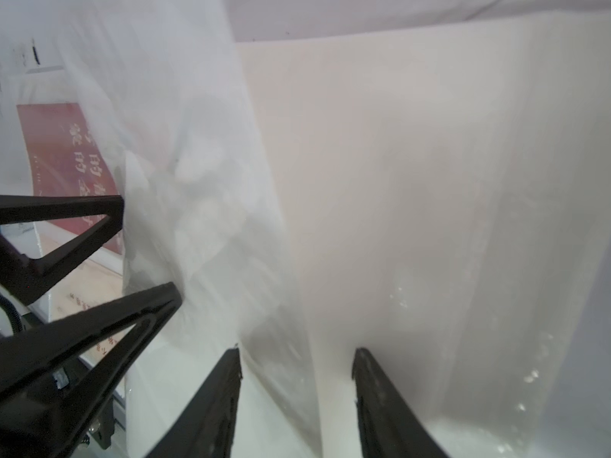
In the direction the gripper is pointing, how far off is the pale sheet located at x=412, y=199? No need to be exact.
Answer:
The along-axis distance from the fingertips to the pale sheet located at x=412, y=199 works out to 0.02 metres.
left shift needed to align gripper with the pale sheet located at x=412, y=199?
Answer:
no
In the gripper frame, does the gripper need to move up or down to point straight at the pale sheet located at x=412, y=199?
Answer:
In the gripper's frame, the vertical direction toward the pale sheet located at x=412, y=199 is up.
